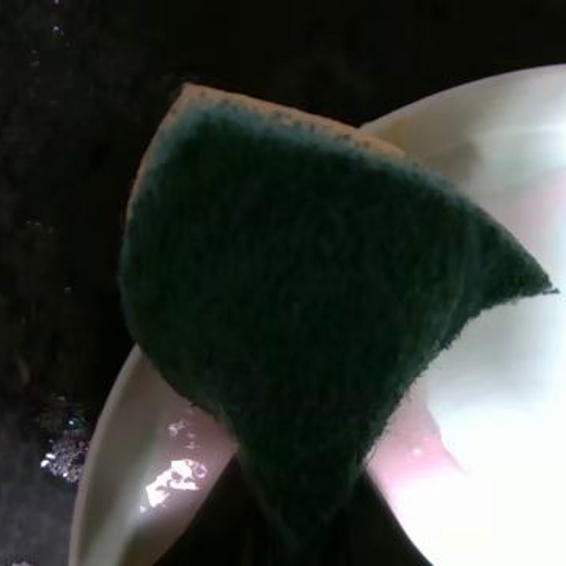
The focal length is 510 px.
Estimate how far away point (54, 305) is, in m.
0.10
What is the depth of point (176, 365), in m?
0.07
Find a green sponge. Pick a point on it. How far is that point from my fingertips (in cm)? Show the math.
Where the fingertips would meet: at (288, 464), depth ≈ 9.5 cm
Green sponge: at (307, 299), depth ≈ 6.8 cm
Forward = object depth - fingertip depth = 6.8 - 9.5 = -2.7 cm
Right of the fingertips ≈ 0.3 cm
Down from the fingertips ≈ -3.2 cm
Distance = √(forward² + right² + down²) = √((-2.7)² + 0.3² + (-3.2)²) = 4.2 cm
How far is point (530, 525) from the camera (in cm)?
11.6
